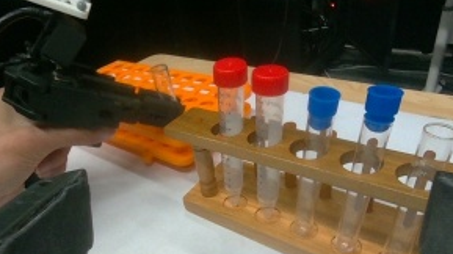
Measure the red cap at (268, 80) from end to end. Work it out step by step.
Physical span ≈ 1.9 cm
Endpoints: (253, 80), (287, 80)
Span in pixels = 287 - 253 = 34 px
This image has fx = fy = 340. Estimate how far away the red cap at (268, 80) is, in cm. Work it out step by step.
Distance from the camera = focal length × physical span / span in pixels = 340 × 1.9 / 34 = 19.0 cm
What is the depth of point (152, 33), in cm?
159.6
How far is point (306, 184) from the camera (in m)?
0.212
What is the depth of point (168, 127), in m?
0.248
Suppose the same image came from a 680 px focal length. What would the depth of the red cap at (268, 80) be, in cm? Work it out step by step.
Distance from the camera = focal length × physical span / span in pixels = 680 × 1.9 / 34 = 38.0 cm
